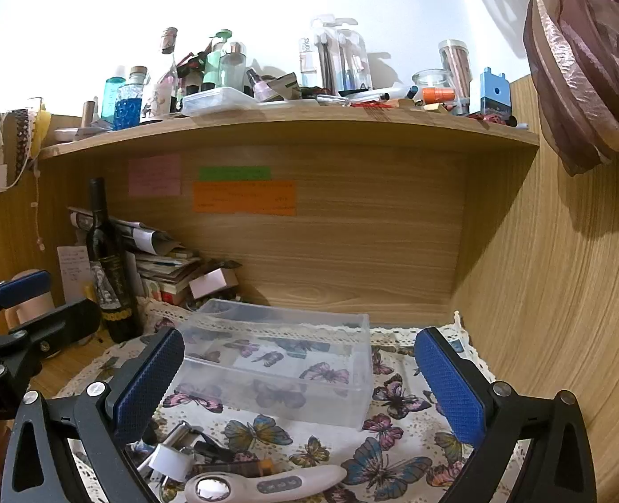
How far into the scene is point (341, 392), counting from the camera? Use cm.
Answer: 26.1 cm
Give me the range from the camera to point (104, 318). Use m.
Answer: 0.373 m
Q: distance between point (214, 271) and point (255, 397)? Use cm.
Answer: 25.4 cm
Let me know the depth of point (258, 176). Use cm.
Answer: 48.1 cm
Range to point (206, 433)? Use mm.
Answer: 248 mm
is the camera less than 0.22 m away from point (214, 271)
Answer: no
